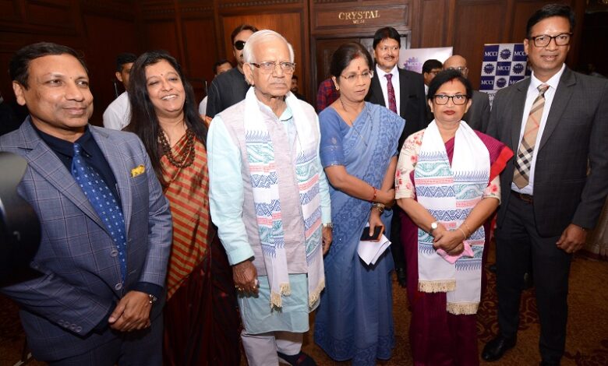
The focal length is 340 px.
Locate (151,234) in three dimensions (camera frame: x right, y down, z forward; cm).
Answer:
(-62, 21, 137)

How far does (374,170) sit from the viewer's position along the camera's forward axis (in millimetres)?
1776

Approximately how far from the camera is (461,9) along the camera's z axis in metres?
5.18

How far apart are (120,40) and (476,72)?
6020 millimetres

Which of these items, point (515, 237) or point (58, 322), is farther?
point (515, 237)

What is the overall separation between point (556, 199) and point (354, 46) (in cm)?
128

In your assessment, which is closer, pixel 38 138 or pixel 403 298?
pixel 38 138

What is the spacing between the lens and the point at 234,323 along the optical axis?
1.77 meters

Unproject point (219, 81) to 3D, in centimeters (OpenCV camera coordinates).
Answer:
(-66, -80, 262)

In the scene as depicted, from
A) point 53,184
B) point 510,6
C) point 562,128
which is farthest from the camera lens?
point 510,6

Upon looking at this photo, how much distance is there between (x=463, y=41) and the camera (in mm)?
5285

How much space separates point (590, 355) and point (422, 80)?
85.1 inches

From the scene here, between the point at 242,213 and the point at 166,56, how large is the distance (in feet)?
2.77

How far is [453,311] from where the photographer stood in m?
1.75

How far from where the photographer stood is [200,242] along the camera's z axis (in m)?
1.61

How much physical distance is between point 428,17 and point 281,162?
4937 millimetres

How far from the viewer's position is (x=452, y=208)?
1646mm

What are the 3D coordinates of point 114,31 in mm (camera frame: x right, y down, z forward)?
(-3213, -2577, 5703)

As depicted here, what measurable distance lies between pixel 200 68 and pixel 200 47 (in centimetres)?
35

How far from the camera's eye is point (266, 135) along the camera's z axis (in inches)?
57.9

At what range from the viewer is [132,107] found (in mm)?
1587

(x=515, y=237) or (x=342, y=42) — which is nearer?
(x=515, y=237)

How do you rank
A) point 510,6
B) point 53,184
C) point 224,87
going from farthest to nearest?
point 510,6 > point 224,87 > point 53,184
